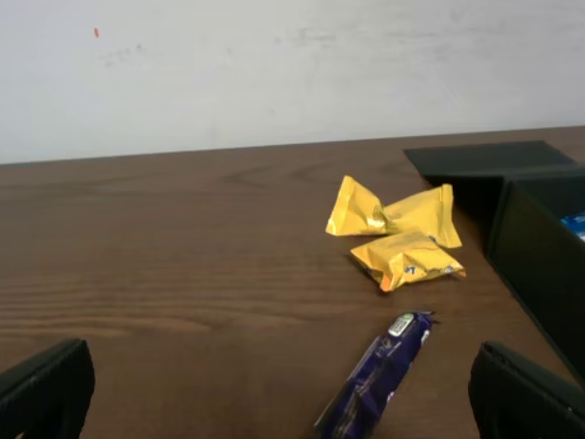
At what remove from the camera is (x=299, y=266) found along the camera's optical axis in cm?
37.8

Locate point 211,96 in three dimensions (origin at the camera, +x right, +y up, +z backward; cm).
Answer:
(-11.5, 17.6, -58.3)

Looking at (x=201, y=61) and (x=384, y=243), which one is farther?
(x=201, y=61)

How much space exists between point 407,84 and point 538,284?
1.224 ft

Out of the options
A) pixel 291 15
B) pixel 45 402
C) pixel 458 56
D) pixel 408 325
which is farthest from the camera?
pixel 458 56

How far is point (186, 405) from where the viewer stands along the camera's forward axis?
0.865 feet

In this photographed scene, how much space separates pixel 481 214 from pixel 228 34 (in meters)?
0.385

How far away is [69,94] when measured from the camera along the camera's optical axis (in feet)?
1.871

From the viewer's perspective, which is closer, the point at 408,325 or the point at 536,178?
the point at 408,325

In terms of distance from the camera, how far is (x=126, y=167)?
57.1 centimetres

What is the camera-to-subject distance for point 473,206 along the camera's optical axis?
44.1cm

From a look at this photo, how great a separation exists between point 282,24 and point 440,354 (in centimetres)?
44.6

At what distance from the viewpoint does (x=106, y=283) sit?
1.204 feet

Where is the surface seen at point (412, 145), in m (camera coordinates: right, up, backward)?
(0.172, 0.106, -0.598)

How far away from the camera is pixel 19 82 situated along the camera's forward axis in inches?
21.93

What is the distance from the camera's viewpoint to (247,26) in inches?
21.24

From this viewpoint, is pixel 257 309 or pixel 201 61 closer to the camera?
pixel 257 309

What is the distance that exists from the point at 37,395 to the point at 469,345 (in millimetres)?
288

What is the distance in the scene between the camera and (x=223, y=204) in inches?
18.74

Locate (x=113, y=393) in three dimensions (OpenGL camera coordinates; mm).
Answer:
(-120, -117, -272)

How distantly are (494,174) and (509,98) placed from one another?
0.331 metres

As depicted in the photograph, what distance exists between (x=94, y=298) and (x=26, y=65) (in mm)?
393

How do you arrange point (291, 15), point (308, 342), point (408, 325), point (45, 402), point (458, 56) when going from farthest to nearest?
point (458, 56), point (291, 15), point (308, 342), point (408, 325), point (45, 402)
